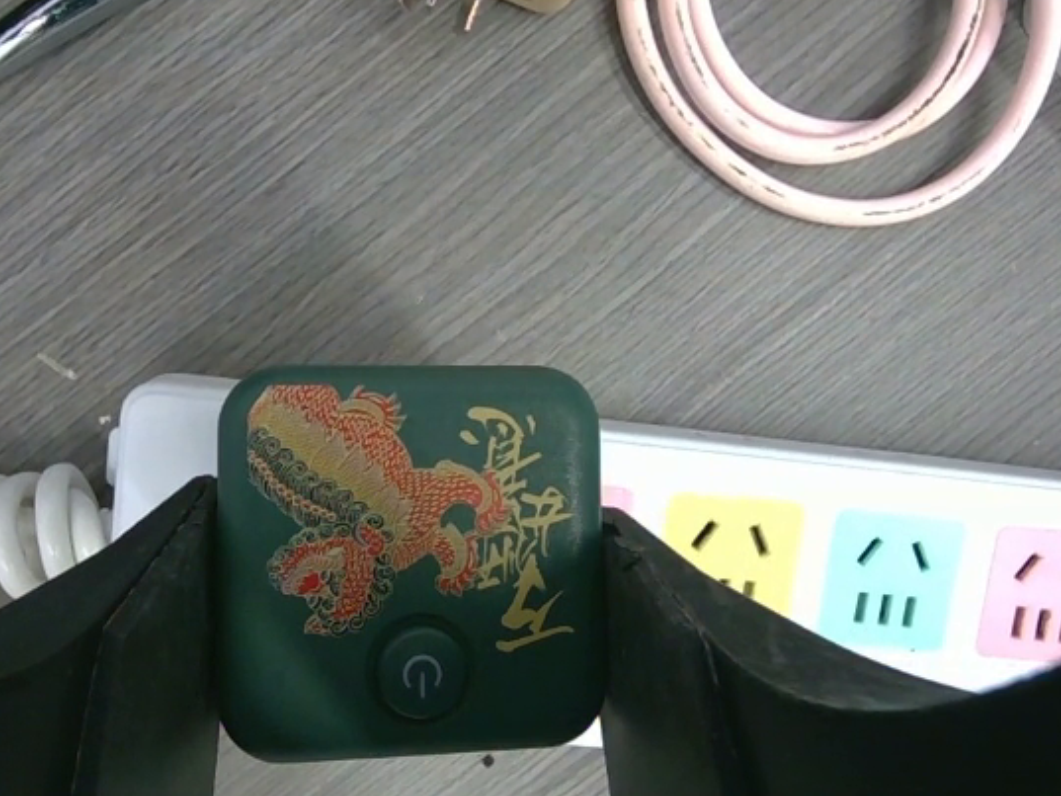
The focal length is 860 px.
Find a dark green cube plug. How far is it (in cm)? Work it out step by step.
Pixel: (408, 565)
Edges: (410, 368), (410, 753)
Span in the image = 753 − 368 = 385 px
Real span ≈ 5.4 cm
Distance = focal length × real span / span in the image = 860 × 5.4 / 385 = 12.1 cm
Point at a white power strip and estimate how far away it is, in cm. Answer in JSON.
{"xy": [967, 569], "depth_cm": 20.8}
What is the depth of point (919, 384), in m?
0.233
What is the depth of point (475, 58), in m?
0.216
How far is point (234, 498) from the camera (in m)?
0.119
